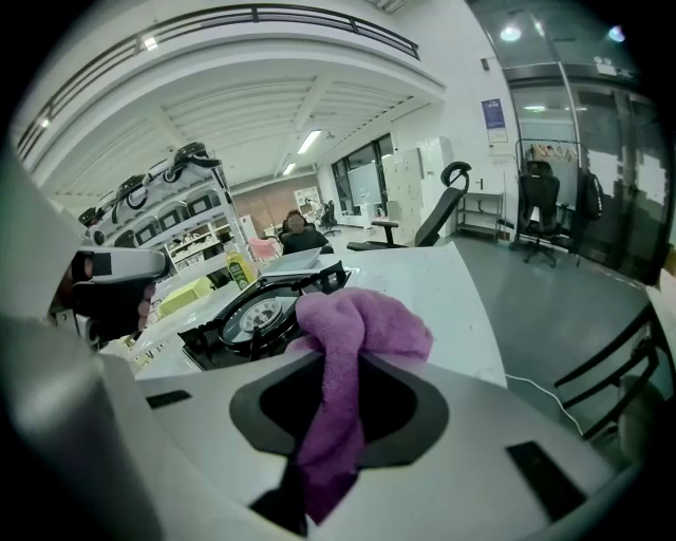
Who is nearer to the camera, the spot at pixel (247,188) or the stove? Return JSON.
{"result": "stove"}
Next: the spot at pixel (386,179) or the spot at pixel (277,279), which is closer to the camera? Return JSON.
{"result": "spot at pixel (277,279)"}
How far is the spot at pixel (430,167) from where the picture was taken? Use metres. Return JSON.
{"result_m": 2.18}
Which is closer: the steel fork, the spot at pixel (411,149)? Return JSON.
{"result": null}
